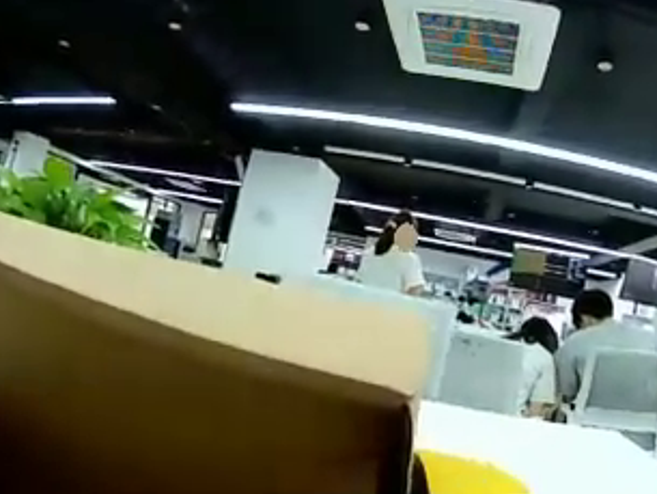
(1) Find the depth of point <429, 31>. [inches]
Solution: 94.2 in
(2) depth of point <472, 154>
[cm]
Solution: 416.7 cm
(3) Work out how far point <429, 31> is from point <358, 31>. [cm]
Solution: 66.0 cm
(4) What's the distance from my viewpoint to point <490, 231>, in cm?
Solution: 438.2 cm
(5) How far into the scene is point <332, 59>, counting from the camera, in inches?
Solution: 130.6 in
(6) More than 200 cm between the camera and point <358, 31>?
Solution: Yes
